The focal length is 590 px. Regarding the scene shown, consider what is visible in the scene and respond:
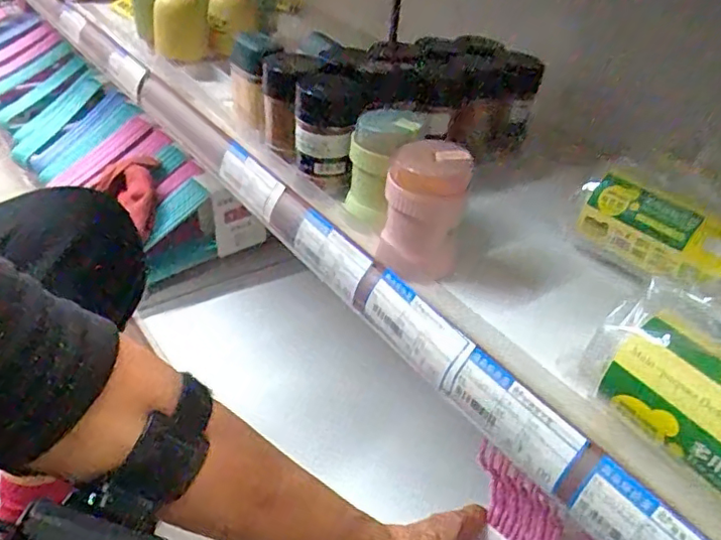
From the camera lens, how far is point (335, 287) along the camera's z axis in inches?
17.20

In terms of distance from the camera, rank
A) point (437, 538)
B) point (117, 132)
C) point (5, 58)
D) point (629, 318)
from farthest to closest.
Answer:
point (5, 58), point (117, 132), point (437, 538), point (629, 318)

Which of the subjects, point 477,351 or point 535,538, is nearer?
point 477,351

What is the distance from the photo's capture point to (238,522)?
1.109ft

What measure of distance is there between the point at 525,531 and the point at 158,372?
0.31 meters

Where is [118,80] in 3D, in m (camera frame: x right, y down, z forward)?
(-0.286, -0.225, 0.713)

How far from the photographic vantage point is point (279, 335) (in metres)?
0.81

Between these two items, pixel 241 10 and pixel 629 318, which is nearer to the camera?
pixel 629 318

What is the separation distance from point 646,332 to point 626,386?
0.03 m

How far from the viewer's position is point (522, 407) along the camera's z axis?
325mm

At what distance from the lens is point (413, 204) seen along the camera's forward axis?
0.38 metres

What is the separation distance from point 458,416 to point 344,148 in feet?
1.27

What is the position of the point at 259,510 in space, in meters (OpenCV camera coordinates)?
(-0.058, 0.138, 0.344)

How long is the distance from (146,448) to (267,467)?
7.4 cm

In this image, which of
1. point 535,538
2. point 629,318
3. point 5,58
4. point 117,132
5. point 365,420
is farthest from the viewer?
point 5,58

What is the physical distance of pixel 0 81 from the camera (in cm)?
125.3

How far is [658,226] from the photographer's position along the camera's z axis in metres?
0.39

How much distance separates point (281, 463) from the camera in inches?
14.21

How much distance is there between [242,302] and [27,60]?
88.1 centimetres

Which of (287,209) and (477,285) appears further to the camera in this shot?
(287,209)

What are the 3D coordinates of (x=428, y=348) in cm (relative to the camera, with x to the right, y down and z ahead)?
(4.2, 4.9, 37.0)

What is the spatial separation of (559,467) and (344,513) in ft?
0.46

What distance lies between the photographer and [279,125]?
0.50 meters
